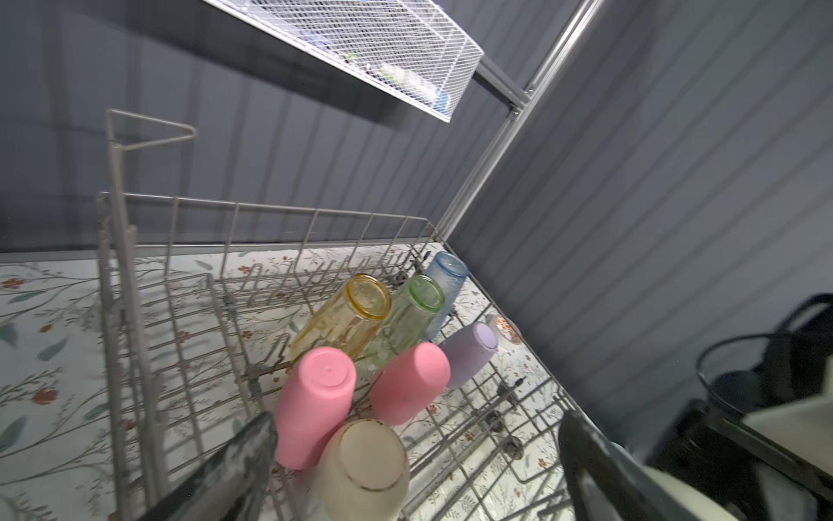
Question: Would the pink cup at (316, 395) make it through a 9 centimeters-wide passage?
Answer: yes

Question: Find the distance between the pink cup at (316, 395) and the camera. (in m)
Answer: about 0.272 meters

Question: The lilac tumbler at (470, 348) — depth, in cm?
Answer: about 46.2 centimeters

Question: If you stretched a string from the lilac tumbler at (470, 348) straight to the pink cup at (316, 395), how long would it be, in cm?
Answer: about 26.0 centimeters

